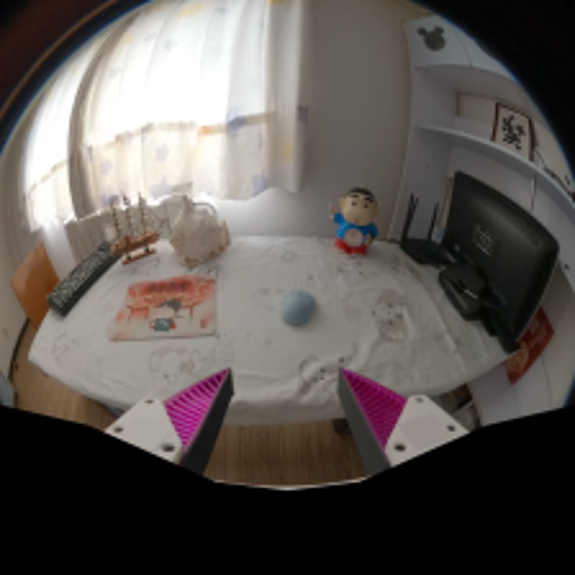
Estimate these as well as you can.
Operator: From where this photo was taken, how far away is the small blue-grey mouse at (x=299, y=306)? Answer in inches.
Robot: 18.4 inches
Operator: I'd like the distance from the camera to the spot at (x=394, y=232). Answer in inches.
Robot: 39.7 inches
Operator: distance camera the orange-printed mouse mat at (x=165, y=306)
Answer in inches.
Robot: 18.6 inches
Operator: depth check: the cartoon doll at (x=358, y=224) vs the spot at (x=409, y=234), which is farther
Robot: the spot at (x=409, y=234)
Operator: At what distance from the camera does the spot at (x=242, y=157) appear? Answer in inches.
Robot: 26.4 inches
